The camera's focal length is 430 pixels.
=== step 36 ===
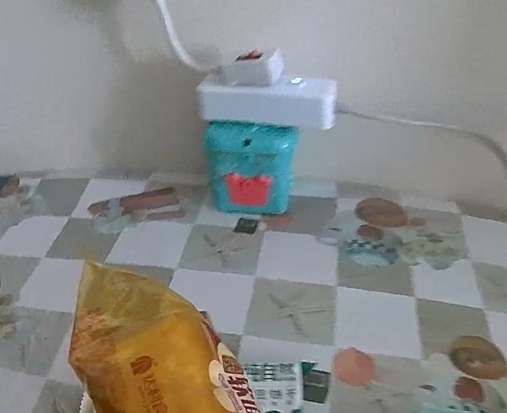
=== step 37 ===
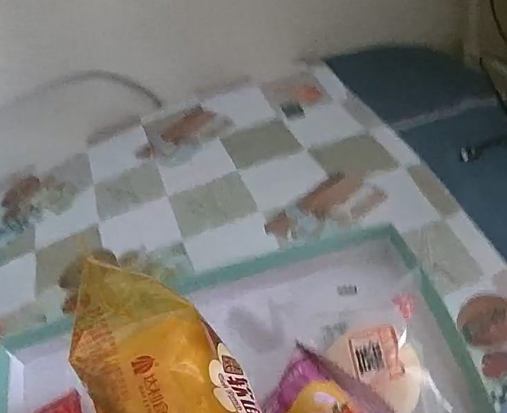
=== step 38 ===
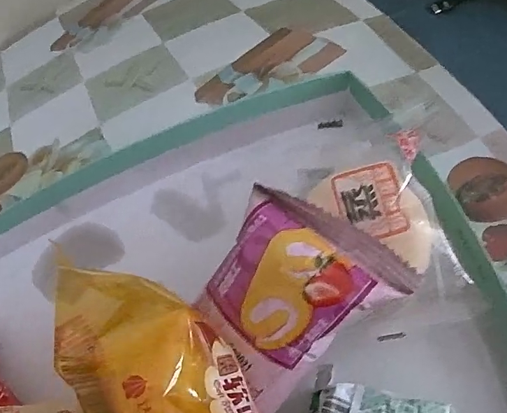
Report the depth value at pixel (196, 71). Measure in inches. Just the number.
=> 11.2
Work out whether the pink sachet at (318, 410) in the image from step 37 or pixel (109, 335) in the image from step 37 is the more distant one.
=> pink sachet at (318, 410) in the image from step 37
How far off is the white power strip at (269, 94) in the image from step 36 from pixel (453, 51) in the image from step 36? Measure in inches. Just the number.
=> 7.3
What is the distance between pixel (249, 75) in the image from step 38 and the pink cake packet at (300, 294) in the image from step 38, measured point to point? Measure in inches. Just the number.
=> 7.3
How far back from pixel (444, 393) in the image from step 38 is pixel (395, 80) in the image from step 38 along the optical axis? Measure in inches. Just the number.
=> 4.0
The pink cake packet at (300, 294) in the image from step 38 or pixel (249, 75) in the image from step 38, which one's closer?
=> pink cake packet at (300, 294) in the image from step 38
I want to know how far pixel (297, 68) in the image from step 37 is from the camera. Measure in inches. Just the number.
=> 19.5
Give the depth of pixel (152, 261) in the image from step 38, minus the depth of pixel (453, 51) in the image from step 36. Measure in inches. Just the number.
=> -6.0
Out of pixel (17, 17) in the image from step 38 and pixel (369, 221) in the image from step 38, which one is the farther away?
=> pixel (17, 17) in the image from step 38
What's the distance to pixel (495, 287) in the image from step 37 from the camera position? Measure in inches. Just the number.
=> 10.7
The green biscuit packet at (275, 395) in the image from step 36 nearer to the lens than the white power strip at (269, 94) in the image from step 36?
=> yes
